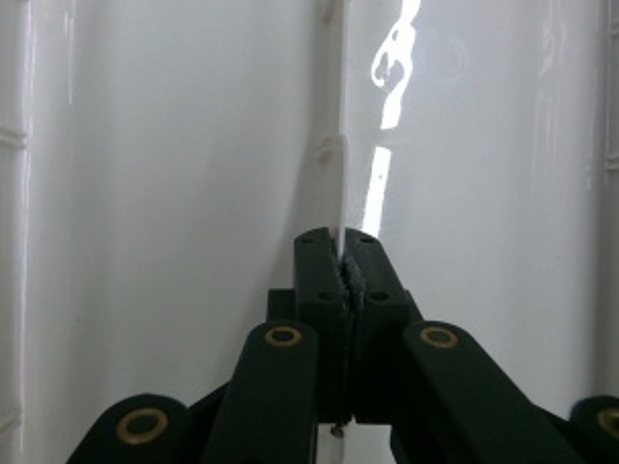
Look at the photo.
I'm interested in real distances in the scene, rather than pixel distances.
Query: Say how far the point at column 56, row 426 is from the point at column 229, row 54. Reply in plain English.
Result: My estimate is 0.17 m.
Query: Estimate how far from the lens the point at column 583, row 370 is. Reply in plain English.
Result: Looks like 0.20 m.
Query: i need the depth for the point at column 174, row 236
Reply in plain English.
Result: It's 0.18 m away.
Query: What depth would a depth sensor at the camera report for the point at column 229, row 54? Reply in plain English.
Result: Estimated at 0.18 m.
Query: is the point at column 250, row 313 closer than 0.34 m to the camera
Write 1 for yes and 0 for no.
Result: 1
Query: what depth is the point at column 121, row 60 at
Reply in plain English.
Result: About 0.18 m from the camera.
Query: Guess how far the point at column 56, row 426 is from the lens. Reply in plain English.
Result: Its depth is about 0.17 m.
